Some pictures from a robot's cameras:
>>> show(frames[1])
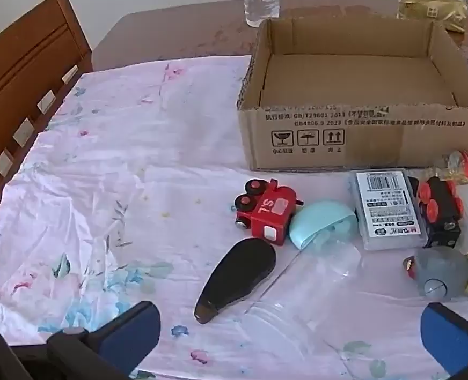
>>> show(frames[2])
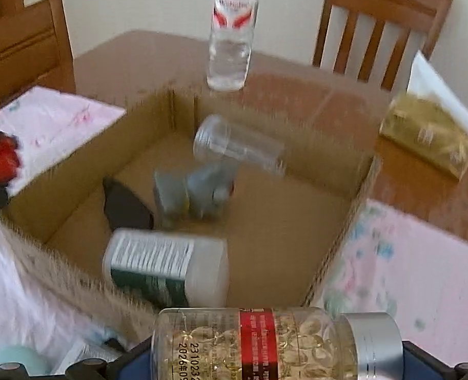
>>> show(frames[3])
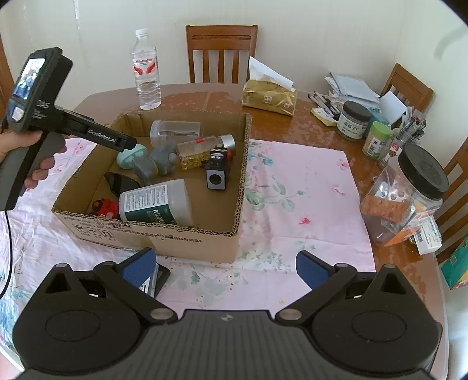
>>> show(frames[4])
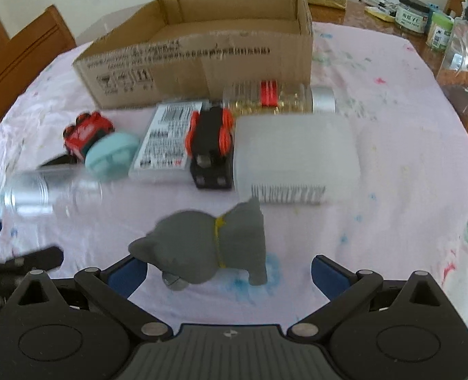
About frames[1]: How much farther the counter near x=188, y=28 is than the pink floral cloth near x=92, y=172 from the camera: 26.8 cm.
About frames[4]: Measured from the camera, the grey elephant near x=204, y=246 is 12.0 cm away.
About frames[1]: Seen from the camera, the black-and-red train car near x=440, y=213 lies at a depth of 28.4 cm.
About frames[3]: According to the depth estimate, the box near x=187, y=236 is 21.8 cm from the camera.
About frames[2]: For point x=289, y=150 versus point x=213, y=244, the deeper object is point x=289, y=150.
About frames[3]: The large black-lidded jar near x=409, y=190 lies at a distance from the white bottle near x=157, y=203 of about 31.9 cm.
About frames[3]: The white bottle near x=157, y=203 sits 23.5 cm from the camera.
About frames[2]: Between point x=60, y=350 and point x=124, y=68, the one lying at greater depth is point x=124, y=68.
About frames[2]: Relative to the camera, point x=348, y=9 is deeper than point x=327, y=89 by 47.1 cm.
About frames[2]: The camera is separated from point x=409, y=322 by 29.4 cm.
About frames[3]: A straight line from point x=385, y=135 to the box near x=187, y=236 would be 43.5 cm long.
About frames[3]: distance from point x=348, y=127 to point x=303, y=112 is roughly 13.4 cm
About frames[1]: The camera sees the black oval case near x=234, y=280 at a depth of 30.5 cm.
